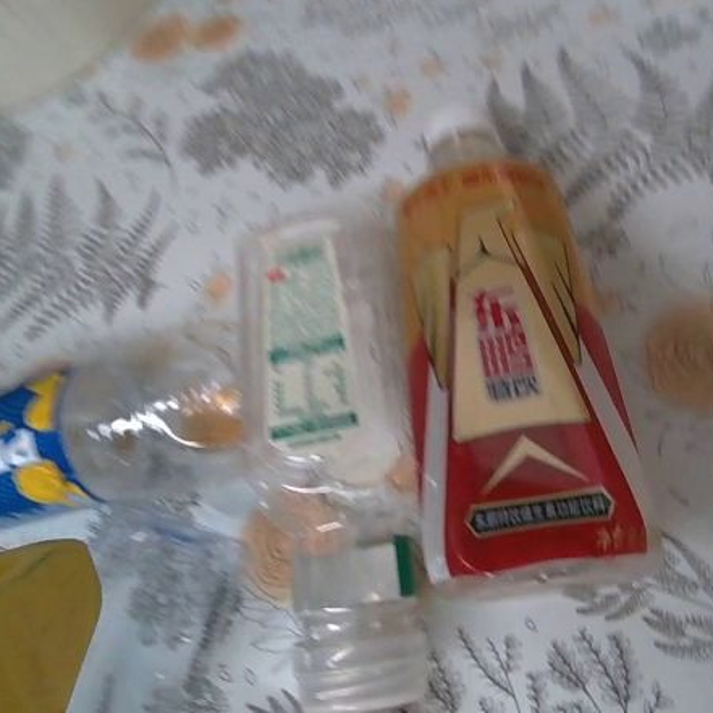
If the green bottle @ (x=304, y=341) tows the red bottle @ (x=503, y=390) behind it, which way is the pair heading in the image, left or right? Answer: left
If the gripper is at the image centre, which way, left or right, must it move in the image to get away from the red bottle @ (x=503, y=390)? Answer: left
